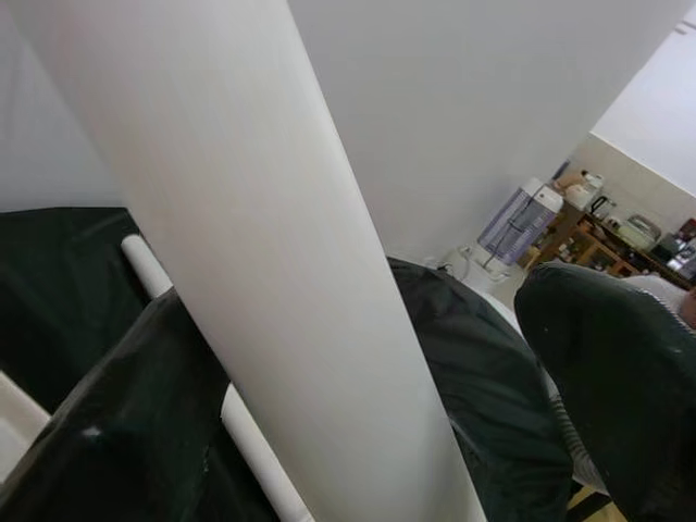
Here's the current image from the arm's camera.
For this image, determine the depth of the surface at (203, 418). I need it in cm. 6.6
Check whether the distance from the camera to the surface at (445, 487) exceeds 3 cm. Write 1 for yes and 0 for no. 1
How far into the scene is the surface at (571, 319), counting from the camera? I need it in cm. 7.9
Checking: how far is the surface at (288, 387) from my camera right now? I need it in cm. 6.8
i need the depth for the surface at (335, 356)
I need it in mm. 67
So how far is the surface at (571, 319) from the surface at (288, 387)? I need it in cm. 5.2
